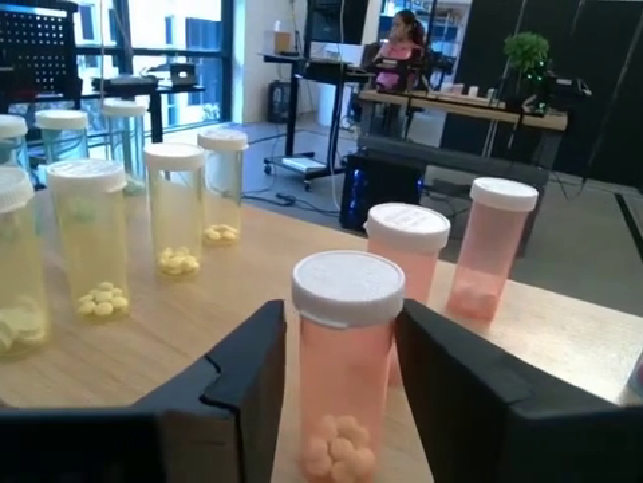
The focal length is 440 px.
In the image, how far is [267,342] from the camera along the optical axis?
80 mm

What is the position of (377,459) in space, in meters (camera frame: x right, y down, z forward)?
(0.016, 0.063, 0.126)

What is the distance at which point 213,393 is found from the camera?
61 millimetres

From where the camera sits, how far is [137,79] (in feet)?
8.021

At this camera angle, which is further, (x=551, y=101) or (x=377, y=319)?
(x=551, y=101)

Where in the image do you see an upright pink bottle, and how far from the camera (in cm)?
(347, 362), 9.9 cm

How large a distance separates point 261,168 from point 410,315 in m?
3.763

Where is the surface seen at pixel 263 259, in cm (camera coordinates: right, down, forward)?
(-3.2, 1.0, 23.8)

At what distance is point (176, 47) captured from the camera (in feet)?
12.293

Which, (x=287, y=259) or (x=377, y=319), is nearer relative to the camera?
(x=377, y=319)

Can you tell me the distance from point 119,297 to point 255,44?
453.3 cm

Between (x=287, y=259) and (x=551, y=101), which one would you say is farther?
(x=551, y=101)

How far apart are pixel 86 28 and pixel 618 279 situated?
3832 millimetres

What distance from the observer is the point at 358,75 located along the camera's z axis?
2.650m

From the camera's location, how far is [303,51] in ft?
9.430

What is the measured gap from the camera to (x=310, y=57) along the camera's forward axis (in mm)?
2890

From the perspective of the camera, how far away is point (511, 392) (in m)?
0.063

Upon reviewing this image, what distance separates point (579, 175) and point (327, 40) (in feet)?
7.303
